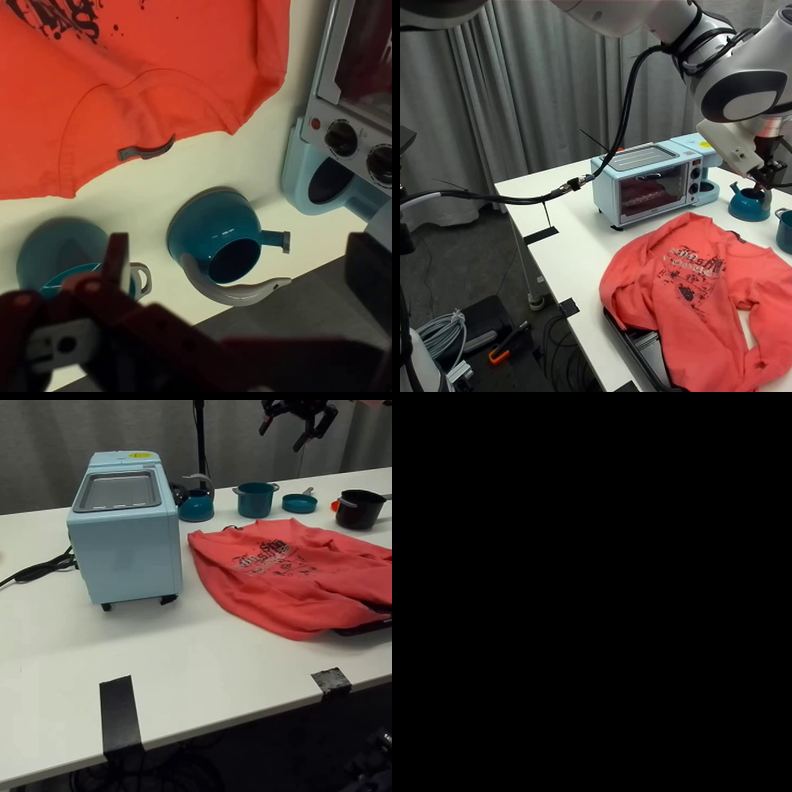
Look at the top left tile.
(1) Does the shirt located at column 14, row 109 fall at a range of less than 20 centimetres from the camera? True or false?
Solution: false
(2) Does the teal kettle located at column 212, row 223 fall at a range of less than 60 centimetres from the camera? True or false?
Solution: true
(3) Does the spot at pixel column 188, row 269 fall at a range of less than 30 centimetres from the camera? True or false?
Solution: false
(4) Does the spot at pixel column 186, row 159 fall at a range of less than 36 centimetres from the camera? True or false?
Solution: false
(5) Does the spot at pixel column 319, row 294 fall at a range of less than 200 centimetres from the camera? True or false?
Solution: true
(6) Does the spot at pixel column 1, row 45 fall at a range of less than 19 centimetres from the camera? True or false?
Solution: false
